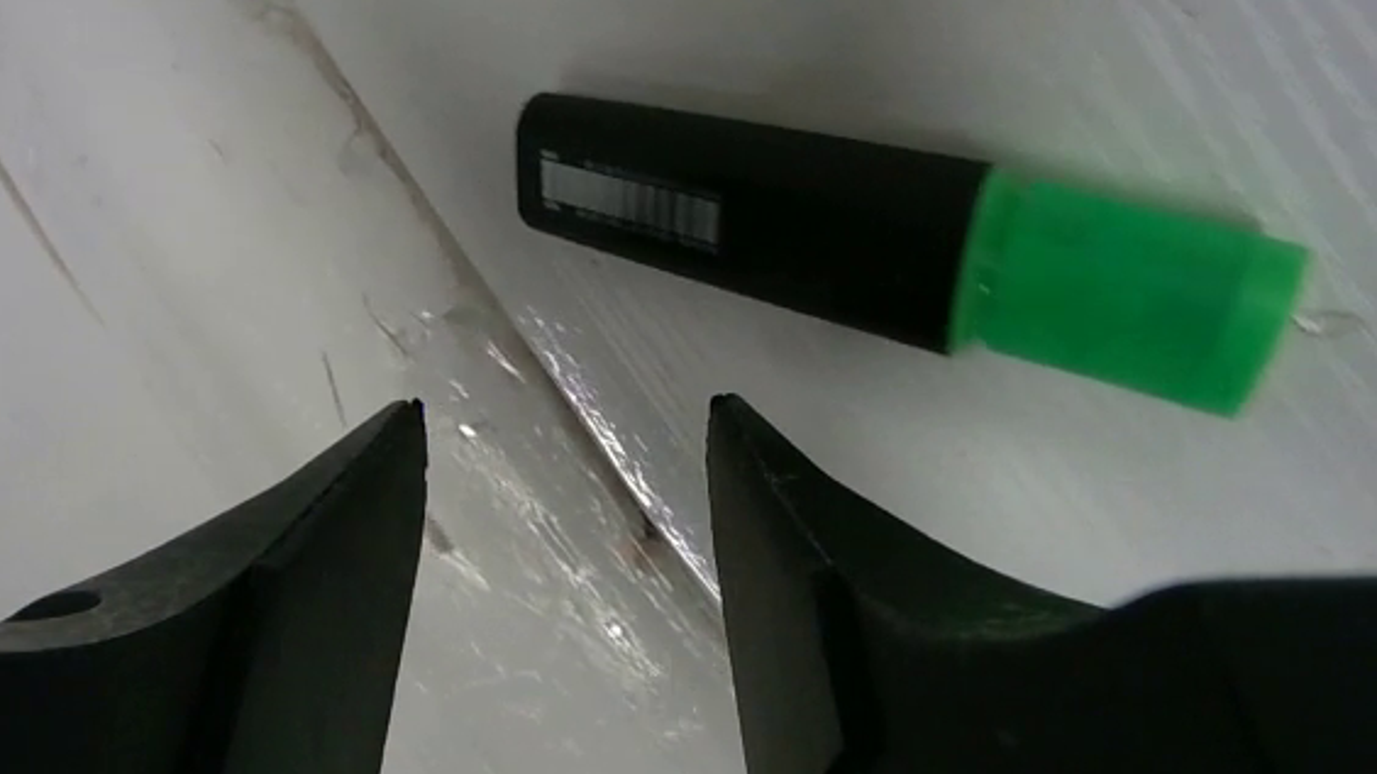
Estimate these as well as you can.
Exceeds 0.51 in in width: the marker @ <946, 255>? yes
